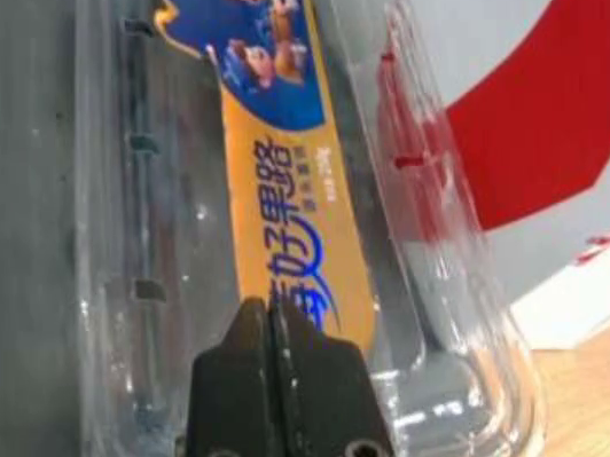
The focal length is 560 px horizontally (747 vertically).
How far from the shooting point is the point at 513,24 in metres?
0.250

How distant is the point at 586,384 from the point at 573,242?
152 millimetres

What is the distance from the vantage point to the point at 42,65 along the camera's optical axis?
15.6 centimetres

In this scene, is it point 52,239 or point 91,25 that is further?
point 91,25

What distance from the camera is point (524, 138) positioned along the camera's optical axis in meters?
0.247

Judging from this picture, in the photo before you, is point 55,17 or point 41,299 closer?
point 41,299

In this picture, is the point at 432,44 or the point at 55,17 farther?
the point at 432,44

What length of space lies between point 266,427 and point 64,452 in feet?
0.158

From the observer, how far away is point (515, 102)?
0.816 ft

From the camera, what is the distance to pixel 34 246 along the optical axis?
131 mm

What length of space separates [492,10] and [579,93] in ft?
0.150

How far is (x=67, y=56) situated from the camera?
16.5cm

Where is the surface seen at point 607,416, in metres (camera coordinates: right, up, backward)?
(0.179, -0.086, -0.354)

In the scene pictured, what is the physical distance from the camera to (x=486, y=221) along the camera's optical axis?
0.256 metres

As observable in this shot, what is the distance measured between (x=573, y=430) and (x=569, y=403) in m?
0.014

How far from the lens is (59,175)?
0.478ft

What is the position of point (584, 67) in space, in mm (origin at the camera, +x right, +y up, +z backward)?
(105, 45, -233)
